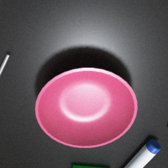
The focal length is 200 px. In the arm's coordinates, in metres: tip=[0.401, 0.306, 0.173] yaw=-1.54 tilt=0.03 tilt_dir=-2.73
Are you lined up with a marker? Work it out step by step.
Marker: at (142, 157)
Spot straight below the gripper: (78, 37)
Error right in the image ≈ 0.084 m
Error up in the image ≈ -0.160 m
Image right, in the arm's axes = (cos(yaw), sin(yaw)) = (cos(-1.54), sin(-1.54)) = (0.031, -1.000)
Image up, in the arm's axes = (-sin(yaw), cos(yaw)) = (1.000, 0.031)
Move = error right × image right + error up × image up = 0.084 × (0.031, -1.000) + (-0.160) × (1.000, 0.031) = (-0.157, -0.089) m
Target = tip + move = (0.401, 0.306) + (-0.157, -0.089) = (0.244, 0.217) m
Distance to move = √((-0.157)² + (-0.089)²) = 0.180 m
Lined up (within 0.02 m)? 0.180 ≥ 0.02, so no
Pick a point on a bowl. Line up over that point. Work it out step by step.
Bowl: at (86, 108)
Spot straight below the gripper: (78, 37)
Error right in the image ≈ 0.010 m
Error up in the image ≈ -0.085 m
Image right, in the arm's axes = (cos(yaw), sin(yaw)) = (cos(-1.54), sin(-1.54)) = (0.031, -1.000)
Image up, in the arm's axes = (-sin(yaw), cos(yaw)) = (1.000, 0.031)
Move = error right × image right + error up × image up = 0.010 × (0.031, -1.000) + (-0.085) × (1.000, 0.031) = (-0.085, -0.013) m
Target = tip + move = (0.401, 0.306) + (-0.085, -0.013) = (0.316, 0.293) m
Distance to move = √((-0.085)² + (-0.013)²) = 0.086 m
Lined up before the move (within 0.02 m)? 0.086 ≥ 0.02, so no
